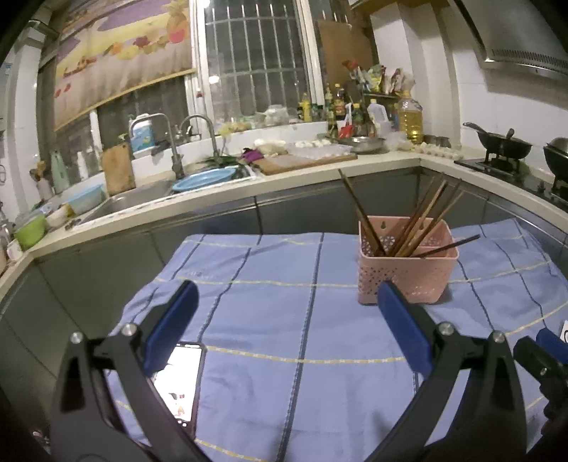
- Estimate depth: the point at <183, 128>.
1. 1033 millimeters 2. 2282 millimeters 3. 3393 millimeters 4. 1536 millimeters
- 1
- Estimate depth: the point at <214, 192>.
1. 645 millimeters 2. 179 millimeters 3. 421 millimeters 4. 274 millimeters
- 1
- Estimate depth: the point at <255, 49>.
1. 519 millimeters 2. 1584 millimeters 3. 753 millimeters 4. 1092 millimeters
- 4
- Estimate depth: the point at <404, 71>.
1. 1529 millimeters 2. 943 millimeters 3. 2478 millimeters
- 2
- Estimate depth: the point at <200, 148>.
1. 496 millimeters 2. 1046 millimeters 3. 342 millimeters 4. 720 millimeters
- 2
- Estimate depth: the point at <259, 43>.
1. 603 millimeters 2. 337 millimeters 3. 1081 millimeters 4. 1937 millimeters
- 3
